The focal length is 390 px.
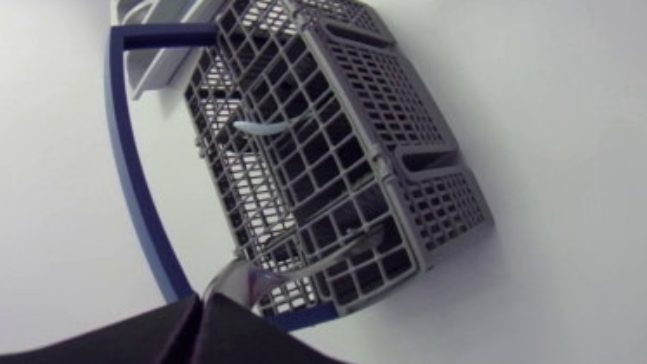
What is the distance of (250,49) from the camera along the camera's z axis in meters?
0.260

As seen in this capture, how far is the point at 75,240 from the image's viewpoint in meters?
0.599

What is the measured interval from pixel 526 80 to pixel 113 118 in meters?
0.265

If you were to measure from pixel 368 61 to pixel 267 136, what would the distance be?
8.4 centimetres

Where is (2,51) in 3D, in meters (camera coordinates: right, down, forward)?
(-0.702, -0.321, 0.637)

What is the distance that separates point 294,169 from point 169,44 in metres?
0.130

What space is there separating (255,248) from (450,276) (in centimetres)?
15.6

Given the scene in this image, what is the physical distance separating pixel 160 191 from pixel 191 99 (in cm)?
40.4

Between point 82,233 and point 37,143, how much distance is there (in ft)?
0.702

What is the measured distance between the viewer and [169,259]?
0.173m

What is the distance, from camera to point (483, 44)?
0.261m

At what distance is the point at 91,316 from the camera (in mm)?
560

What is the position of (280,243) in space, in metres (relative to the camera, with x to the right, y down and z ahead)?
(-0.028, 0.040, 0.253)

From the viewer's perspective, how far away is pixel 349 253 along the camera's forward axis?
0.208 metres

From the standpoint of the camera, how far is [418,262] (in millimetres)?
187

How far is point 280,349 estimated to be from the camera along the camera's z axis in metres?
0.063

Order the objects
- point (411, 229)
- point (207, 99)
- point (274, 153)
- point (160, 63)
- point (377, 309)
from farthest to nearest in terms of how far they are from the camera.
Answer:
point (160, 63), point (377, 309), point (207, 99), point (274, 153), point (411, 229)

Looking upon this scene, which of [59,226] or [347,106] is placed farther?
[59,226]

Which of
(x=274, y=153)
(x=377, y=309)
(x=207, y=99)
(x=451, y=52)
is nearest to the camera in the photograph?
(x=274, y=153)

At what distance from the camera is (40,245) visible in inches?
21.63

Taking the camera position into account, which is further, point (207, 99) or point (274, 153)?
point (207, 99)

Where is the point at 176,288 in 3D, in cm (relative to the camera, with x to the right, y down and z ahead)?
(-6.7, 5.0, 16.8)

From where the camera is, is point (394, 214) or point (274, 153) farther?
point (274, 153)
